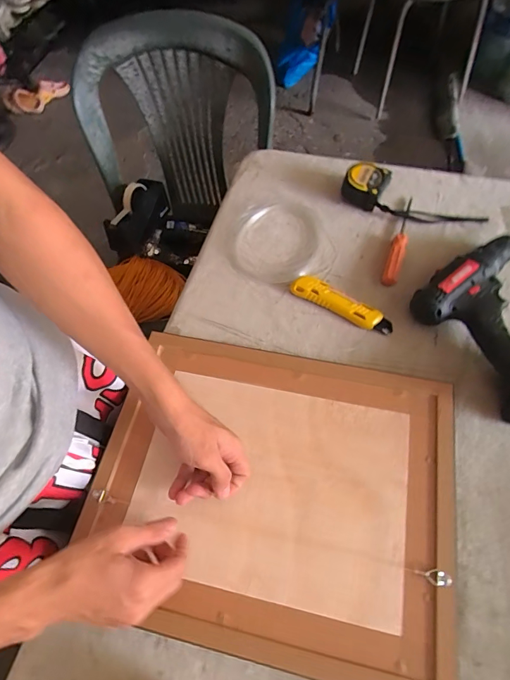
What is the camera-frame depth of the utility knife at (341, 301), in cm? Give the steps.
Edges: (293, 281), (392, 329)
True size across the line of sight ≈ 15.2 cm
Apparent size = √((392 − 293)² + (329 − 281)²) = 110 px
Focal length ≈ 390 px
Depth = focal length × true size ÷ apparent size = 390 × 15.2 ÷ 110 = 53.9 cm
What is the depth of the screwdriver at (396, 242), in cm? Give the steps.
Edges: (412, 198), (386, 286)
True size across the line of sight ≈ 13.7 cm
Apparent size = √((412 − 386)² + (286 − 198)²) = 92 px
Depth = focal length × true size ÷ apparent size = 390 × 13.7 ÷ 92 = 58.1 cm
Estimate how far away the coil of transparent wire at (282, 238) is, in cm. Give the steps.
Edges: (230, 249), (334, 249)
True size across the line of sight ≈ 16.0 cm
Apparent size = 334 − 230 = 104 px
Depth = focal length × true size ÷ apparent size = 390 × 16.0 ÷ 104 = 60.0 cm
